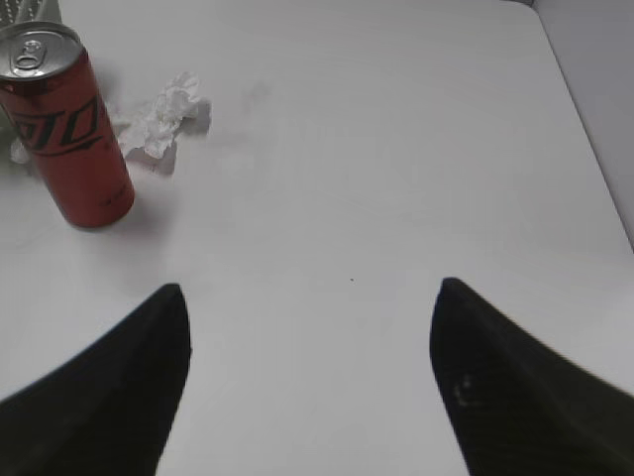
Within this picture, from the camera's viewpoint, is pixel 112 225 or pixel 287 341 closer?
pixel 287 341

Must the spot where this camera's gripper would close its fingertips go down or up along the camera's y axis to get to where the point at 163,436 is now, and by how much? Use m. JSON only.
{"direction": "down", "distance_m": 0.020}

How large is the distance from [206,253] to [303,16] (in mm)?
345

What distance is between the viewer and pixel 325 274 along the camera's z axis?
0.36 metres

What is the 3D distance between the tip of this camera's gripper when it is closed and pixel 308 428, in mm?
197

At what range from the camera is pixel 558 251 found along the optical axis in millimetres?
392

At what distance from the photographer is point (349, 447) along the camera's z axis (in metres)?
0.29

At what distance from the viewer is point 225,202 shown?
394 millimetres

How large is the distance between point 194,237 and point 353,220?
0.12m

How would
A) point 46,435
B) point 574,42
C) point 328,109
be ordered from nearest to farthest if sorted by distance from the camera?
1. point 46,435
2. point 328,109
3. point 574,42

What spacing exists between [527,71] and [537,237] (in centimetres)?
23.7

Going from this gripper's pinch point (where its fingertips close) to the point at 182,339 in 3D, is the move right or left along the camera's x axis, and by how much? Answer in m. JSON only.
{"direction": "left", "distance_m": 0.031}

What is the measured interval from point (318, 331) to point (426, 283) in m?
0.09

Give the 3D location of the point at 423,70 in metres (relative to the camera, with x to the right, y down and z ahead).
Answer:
(0.113, -0.161, 0.529)

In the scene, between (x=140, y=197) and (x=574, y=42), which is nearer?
(x=140, y=197)

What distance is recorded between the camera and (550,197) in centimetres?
42.8

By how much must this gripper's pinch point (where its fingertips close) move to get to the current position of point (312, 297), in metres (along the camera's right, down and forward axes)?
(-0.004, 0.030, 0.226)

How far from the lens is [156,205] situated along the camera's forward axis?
38.6 centimetres

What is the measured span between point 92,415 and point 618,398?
0.08 meters

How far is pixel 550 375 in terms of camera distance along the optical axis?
7.9 centimetres

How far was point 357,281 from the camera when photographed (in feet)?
1.18

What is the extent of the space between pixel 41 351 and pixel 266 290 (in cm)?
14.6

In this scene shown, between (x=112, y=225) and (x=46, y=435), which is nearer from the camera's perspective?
(x=46, y=435)

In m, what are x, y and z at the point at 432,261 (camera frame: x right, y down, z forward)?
(0.087, 0.032, 0.375)

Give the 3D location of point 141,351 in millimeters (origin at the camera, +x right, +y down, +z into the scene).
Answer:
(-33, 24, 90)

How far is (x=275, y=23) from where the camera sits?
561 mm

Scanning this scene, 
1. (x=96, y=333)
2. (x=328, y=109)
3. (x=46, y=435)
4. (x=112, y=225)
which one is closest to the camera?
(x=46, y=435)
